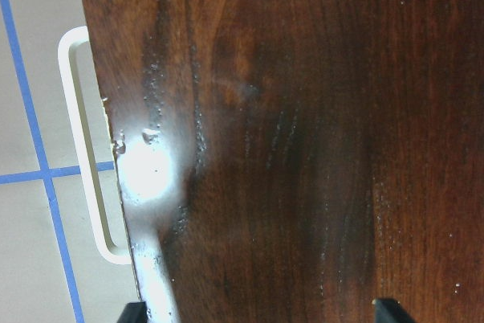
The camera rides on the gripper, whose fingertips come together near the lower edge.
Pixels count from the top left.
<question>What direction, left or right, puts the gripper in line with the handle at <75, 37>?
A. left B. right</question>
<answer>A</answer>
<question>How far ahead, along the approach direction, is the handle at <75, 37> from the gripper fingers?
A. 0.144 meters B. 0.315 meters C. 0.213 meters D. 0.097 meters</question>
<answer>D</answer>
